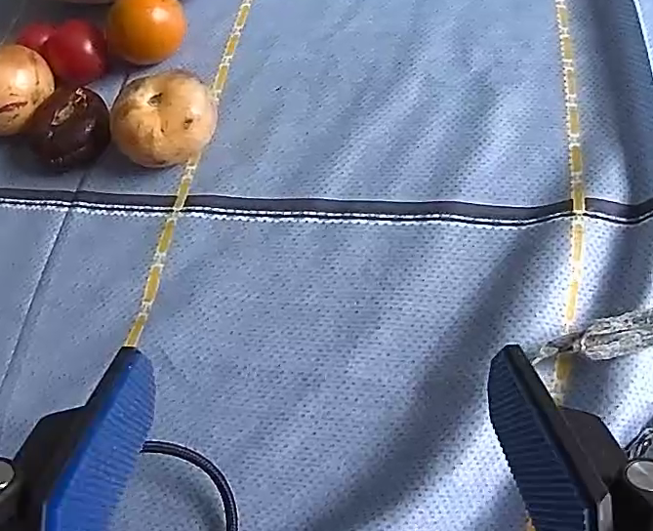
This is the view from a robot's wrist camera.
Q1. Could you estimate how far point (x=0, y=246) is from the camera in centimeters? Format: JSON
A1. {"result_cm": 24.5}

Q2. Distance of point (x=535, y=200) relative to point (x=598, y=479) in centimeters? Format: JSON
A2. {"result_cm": 15.3}

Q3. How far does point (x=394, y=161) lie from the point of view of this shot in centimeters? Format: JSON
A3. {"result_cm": 23.2}

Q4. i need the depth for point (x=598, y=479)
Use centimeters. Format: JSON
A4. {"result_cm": 7.8}

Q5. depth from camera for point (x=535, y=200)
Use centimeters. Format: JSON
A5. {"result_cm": 21.5}

